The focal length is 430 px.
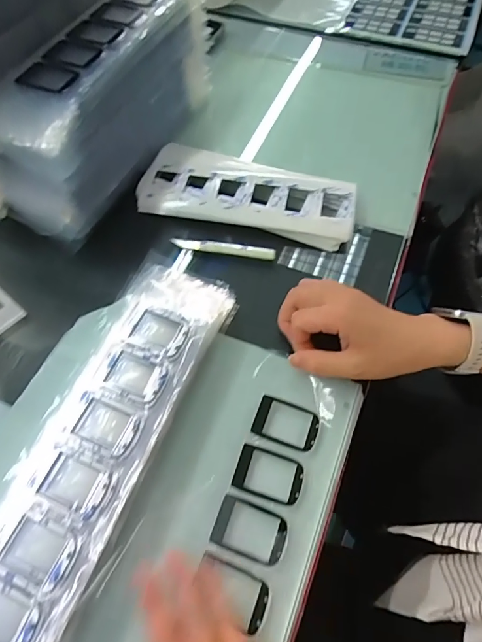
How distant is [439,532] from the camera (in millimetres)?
324

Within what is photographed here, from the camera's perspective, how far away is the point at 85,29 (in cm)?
41.2

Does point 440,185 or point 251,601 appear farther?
point 440,185

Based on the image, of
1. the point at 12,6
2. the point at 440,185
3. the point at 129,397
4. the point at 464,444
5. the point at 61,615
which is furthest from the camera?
the point at 440,185

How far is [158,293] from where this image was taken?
0.365 metres

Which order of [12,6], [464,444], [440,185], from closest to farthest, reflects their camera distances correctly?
1. [12,6]
2. [464,444]
3. [440,185]

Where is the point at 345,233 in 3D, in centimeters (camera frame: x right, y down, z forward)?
(10.8, -9.1, 43.8)

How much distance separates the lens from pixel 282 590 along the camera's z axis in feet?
0.975

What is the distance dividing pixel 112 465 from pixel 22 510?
0.062 metres

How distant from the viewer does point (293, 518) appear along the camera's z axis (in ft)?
1.051

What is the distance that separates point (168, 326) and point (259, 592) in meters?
0.201

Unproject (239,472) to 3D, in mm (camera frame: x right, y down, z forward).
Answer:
(-2, 117, 336)

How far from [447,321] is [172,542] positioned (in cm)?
27.8

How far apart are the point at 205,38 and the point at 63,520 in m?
0.556

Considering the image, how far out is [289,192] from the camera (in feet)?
1.544

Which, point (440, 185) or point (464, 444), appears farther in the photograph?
point (440, 185)

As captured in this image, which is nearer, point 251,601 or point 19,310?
point 251,601

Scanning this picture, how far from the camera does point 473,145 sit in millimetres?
895

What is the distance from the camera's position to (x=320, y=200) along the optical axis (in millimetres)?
463

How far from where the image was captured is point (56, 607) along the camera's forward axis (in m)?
0.255

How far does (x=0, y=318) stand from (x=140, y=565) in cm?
25.9

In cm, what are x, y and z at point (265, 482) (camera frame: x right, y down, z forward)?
(1.9, 12.4, 33.2)

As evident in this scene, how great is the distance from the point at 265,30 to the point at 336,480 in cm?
70.9
